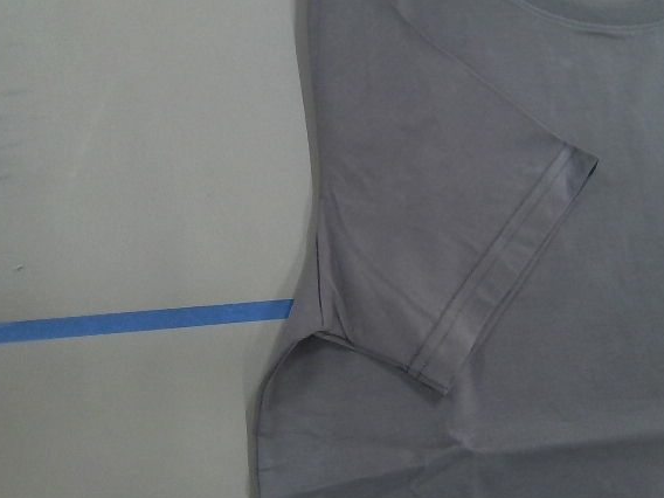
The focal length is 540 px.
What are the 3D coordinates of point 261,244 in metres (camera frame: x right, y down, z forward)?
(-0.038, -0.002, 0.294)

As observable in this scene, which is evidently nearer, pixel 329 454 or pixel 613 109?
pixel 329 454

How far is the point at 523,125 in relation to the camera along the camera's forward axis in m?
0.333

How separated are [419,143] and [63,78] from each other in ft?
0.666

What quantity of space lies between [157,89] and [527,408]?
269 millimetres

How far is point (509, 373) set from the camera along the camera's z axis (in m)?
0.288

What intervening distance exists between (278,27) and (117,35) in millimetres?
93

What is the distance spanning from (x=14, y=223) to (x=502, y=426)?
273 mm

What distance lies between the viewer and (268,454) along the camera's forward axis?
0.265 metres

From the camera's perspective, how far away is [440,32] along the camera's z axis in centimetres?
34.6

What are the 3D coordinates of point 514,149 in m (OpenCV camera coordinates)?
(0.110, -0.060, 0.327)

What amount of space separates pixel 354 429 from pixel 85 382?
133mm

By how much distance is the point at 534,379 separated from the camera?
0.948ft

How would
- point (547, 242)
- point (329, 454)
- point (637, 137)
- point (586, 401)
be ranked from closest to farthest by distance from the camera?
point (329, 454)
point (586, 401)
point (547, 242)
point (637, 137)

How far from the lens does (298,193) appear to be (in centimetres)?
30.5

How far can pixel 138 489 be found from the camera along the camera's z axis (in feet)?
0.834

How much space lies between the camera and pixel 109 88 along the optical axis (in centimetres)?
30.9

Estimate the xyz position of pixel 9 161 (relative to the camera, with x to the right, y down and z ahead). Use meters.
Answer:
(-0.170, -0.046, 0.291)

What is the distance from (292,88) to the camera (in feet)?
1.058

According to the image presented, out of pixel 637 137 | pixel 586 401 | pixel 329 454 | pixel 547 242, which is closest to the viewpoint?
pixel 329 454

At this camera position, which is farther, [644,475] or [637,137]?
[637,137]

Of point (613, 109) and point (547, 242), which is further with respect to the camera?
point (613, 109)

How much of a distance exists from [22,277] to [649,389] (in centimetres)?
33.7
